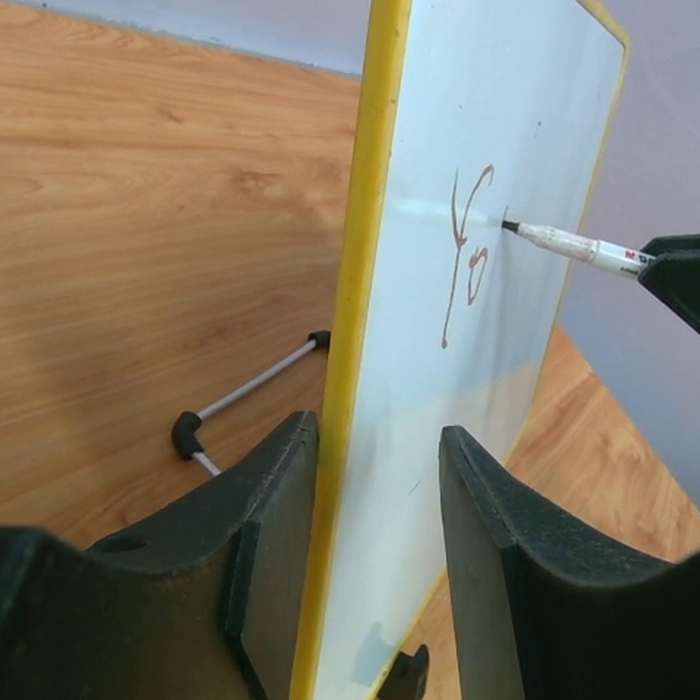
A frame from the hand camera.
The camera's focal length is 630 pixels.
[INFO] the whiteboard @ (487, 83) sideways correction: 27 millimeters to the right
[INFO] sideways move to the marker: 80 millimeters to the right
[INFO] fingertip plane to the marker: 88 millimeters
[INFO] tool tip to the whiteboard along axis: 74 millimeters
